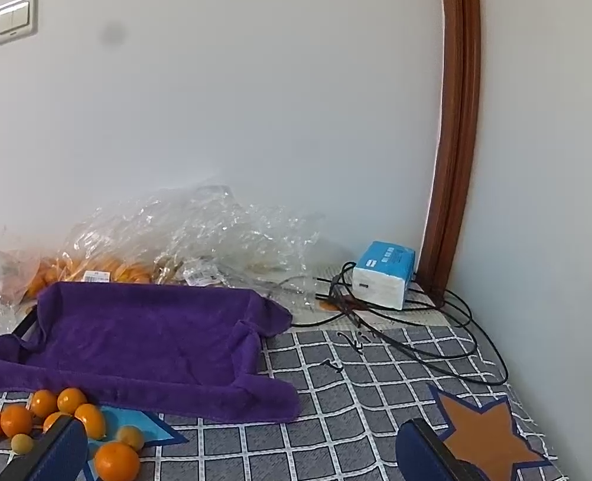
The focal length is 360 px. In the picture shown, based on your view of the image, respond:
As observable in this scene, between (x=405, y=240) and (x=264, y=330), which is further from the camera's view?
(x=405, y=240)

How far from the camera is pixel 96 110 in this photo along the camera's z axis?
53.6 cm

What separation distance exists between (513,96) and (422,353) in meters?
0.444

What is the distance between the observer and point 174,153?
0.594 metres

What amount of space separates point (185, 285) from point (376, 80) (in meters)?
0.489

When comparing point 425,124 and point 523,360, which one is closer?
point 523,360

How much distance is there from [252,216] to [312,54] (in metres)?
0.307

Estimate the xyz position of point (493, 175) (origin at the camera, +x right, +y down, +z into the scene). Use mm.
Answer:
(345, -127, 568)

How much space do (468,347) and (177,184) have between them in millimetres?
547

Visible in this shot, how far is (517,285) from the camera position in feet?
1.650

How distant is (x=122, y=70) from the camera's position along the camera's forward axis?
1.712ft

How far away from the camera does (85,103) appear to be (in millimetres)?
527

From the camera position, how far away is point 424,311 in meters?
0.582

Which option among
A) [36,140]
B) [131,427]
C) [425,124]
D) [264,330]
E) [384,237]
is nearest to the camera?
[131,427]

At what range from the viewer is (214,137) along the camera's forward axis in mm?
599

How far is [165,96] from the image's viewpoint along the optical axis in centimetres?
55.6

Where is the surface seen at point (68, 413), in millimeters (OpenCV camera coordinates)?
(-231, 170, 288)

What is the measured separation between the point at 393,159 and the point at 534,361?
42.7 centimetres

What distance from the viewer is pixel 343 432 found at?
0.329 metres

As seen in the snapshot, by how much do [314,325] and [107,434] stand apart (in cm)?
31.3

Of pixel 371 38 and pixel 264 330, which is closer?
pixel 264 330

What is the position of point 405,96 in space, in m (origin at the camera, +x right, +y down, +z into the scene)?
(0.208, -0.276, 0.629)

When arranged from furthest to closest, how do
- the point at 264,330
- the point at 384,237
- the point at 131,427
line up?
the point at 384,237, the point at 264,330, the point at 131,427
